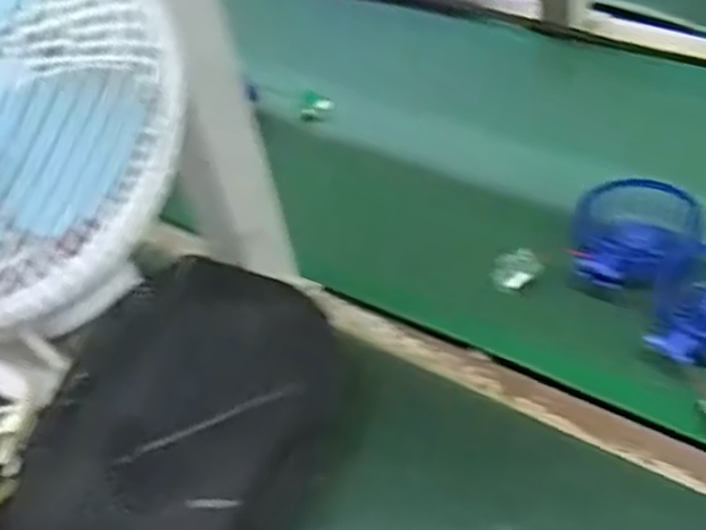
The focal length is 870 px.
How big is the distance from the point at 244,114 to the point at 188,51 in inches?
2.21

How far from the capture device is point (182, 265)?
494 mm

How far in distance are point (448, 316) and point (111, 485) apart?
18.68 inches

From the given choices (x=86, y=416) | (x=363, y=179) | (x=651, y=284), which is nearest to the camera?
(x=86, y=416)

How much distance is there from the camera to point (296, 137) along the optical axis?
2.580 ft

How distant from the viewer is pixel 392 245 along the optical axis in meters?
0.843

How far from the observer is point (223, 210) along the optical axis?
1.768ft

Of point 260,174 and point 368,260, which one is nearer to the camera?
point 260,174

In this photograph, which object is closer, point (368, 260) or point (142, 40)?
point (142, 40)

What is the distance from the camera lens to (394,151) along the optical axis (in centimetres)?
80.2

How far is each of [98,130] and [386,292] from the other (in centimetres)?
41.2

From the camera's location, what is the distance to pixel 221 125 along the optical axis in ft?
1.698

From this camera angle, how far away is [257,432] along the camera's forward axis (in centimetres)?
46.9

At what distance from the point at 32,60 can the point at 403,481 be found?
280 mm

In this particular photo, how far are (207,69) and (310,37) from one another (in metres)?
0.260

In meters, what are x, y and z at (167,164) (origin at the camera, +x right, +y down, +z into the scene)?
(-0.096, -0.052, 0.496)

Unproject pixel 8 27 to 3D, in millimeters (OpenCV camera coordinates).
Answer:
(-159, -111, 459)

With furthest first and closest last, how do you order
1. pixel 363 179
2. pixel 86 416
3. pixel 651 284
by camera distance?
1. pixel 363 179
2. pixel 651 284
3. pixel 86 416

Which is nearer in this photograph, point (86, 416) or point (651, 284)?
point (86, 416)

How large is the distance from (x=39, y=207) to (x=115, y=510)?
0.163 metres

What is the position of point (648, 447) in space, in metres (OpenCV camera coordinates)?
(0.166, 0.103, 0.464)

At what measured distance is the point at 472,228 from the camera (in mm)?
834

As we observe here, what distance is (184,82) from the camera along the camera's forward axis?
0.485 metres
